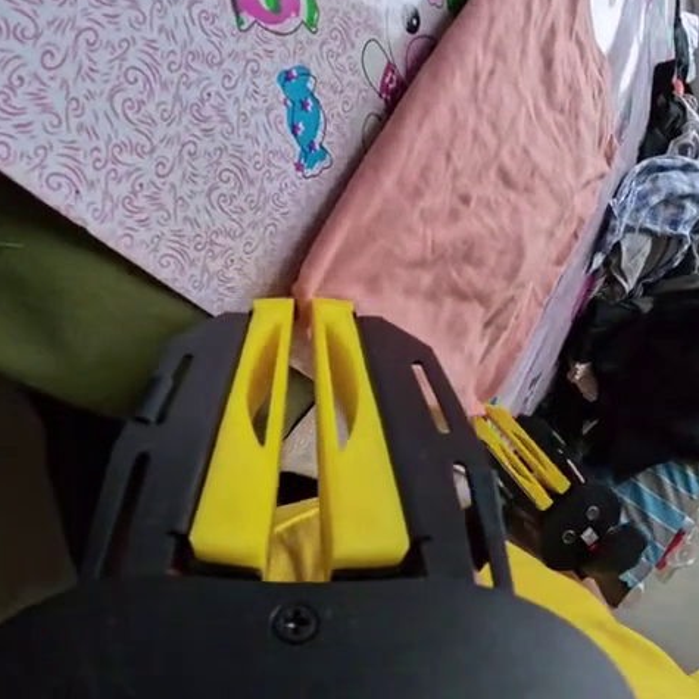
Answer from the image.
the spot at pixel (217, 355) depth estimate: 9.6 centimetres
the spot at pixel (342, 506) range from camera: 7.2 centimetres
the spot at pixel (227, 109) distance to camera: 11.2 centimetres
